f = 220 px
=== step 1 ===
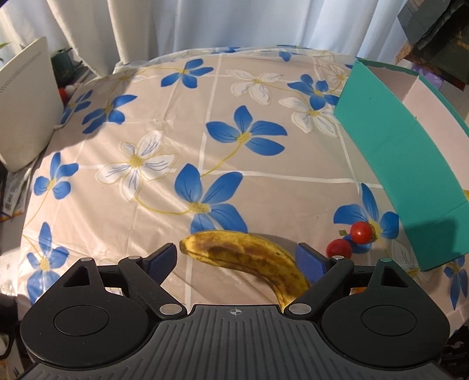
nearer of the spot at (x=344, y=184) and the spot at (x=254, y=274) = The spot at (x=254, y=274)
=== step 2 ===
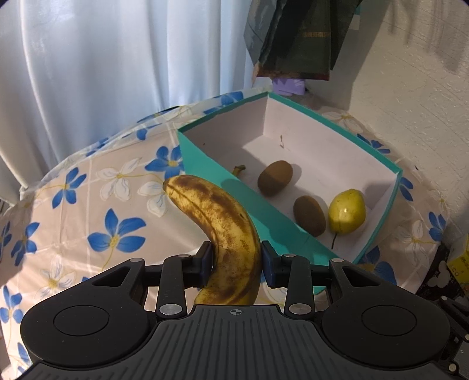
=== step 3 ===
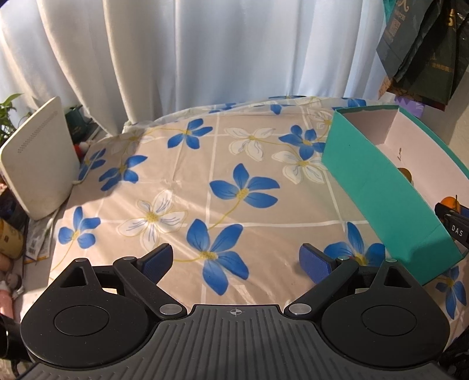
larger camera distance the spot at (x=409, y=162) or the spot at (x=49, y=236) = The spot at (x=409, y=162)
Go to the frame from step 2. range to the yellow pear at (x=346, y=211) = 0.289 metres
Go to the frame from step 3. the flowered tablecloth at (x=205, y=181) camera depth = 0.364 metres
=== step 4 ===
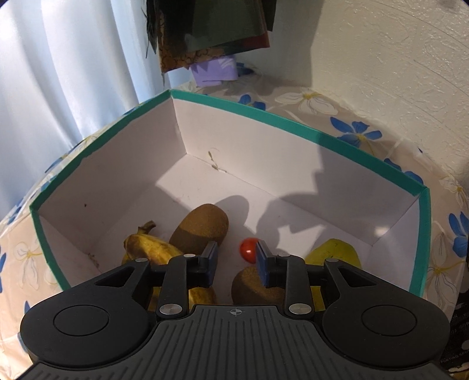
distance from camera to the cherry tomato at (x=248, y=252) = 0.206 metres
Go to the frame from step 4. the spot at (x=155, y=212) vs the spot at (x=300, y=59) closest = The spot at (x=155, y=212)
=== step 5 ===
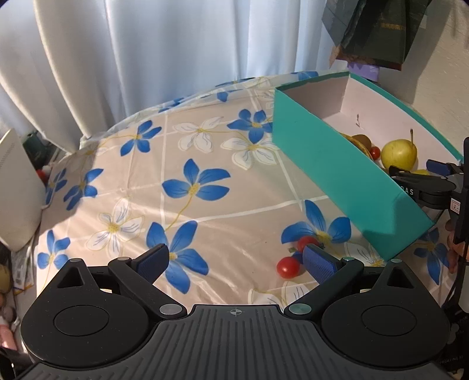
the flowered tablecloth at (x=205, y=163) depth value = 0.370 metres
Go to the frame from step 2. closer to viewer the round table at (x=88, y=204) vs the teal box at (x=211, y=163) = The teal box
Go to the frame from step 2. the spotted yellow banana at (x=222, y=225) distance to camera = 0.133 metres
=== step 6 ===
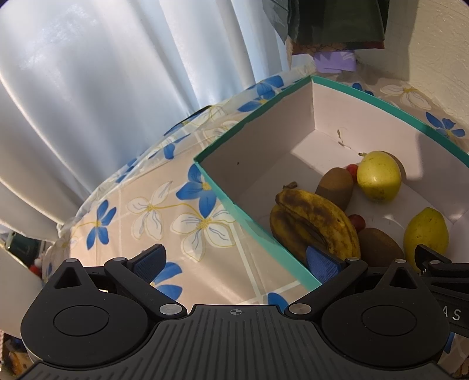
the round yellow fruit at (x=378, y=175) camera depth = 0.216 metres
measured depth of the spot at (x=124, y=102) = 0.401 metres
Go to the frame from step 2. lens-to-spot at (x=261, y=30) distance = 0.337 metres
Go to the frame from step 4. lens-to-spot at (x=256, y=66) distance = 0.468 metres
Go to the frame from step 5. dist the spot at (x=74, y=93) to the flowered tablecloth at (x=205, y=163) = 0.367 metres
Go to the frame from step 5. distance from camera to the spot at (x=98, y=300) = 0.057 metres
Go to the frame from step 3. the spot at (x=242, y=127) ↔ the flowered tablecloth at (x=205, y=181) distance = 0.174 metres
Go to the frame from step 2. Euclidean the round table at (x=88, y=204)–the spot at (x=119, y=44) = 0.363 metres
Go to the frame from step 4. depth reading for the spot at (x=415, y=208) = 0.134 metres
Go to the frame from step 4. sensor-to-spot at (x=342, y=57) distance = 0.310 metres
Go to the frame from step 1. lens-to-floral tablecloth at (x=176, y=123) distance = 0.298 metres
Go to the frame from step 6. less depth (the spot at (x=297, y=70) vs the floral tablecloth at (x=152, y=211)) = The floral tablecloth at (x=152, y=211)
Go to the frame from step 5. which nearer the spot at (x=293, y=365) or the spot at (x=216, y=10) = The spot at (x=293, y=365)
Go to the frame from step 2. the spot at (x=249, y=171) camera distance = 0.402 metres
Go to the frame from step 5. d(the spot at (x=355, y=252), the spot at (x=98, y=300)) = 0.295 metres
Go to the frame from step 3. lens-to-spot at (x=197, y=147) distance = 0.424 metres
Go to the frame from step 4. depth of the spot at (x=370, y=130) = 0.328 metres
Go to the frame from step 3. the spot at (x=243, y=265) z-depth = 0.270 metres
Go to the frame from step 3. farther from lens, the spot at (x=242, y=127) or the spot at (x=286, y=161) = The spot at (x=242, y=127)
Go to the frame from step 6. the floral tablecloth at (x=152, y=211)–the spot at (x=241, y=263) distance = 0.186 metres
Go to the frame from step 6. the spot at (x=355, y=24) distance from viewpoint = 0.196 metres
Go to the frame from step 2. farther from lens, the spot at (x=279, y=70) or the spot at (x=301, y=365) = The spot at (x=279, y=70)
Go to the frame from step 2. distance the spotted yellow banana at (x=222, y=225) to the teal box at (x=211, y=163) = 0.150 metres
